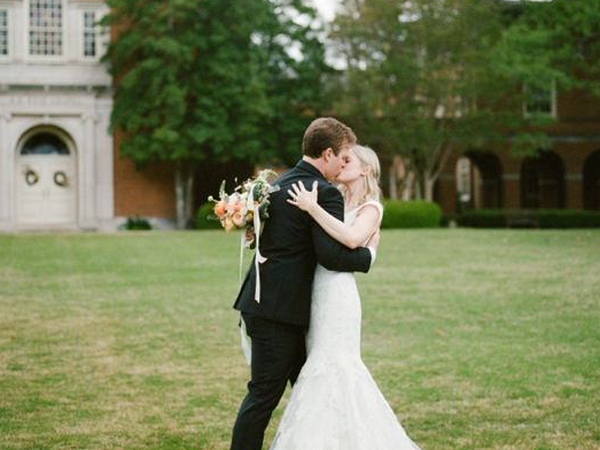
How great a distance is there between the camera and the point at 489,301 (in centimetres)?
1163

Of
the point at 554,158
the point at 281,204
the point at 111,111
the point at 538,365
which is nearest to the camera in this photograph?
the point at 281,204

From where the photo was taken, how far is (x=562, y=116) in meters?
38.1

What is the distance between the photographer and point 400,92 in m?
29.7

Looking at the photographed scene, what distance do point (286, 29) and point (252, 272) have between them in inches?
1122

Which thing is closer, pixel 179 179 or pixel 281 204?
pixel 281 204

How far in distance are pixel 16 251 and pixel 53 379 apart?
11516mm

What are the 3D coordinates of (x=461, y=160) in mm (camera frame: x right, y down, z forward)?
(10873, -4354, 55752)

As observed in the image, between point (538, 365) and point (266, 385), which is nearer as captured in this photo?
point (266, 385)

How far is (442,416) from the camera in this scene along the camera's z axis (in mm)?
6158

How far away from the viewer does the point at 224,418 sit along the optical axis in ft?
20.3

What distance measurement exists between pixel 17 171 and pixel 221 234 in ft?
39.0

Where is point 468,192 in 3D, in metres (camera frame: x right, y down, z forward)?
(10.98, -2.13, 53.98)

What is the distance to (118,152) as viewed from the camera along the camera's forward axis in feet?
104

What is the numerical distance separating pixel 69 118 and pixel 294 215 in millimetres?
28658

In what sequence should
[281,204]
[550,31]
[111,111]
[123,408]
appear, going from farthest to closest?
[111,111] > [550,31] > [123,408] > [281,204]

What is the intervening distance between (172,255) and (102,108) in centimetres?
1520

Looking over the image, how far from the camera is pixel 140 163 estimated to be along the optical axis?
30.4m

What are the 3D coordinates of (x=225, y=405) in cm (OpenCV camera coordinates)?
(-59, 143, 657)

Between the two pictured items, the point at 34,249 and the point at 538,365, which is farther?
the point at 34,249

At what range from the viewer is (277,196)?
4283 millimetres

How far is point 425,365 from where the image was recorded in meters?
7.92

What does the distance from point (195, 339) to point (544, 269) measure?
25.7 ft
